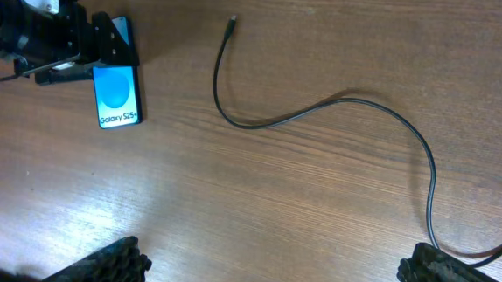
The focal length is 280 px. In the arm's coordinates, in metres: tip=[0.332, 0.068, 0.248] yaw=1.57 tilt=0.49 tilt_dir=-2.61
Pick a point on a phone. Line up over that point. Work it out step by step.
Phone: at (115, 80)
Where the gripper would land: (333, 177)
Offset right in the picture: about -0.309 m
Offset up in the picture: about 0.131 m
Picture right, in the arm's axes = (cos(yaw), sin(yaw)) = (cos(1.57), sin(1.57)) = (0.001, 1.000)
Picture up, in the arm's axes = (-sin(yaw), cos(yaw)) = (-1.000, 0.001)
Move = offset right * picture right + offset up * picture up = -0.309 * (0.001, 1.000) + 0.131 * (-1.000, 0.001) = (-0.131, -0.309) m
New position = tip + move = (0.332, 0.068) + (-0.131, -0.309) = (0.201, -0.241) m
Length of the move = sqrt((-0.131)^2 + (-0.309)^2) = 0.336 m
Lined up before moving (within 0.02 m)? 0.336 >= 0.02, so no
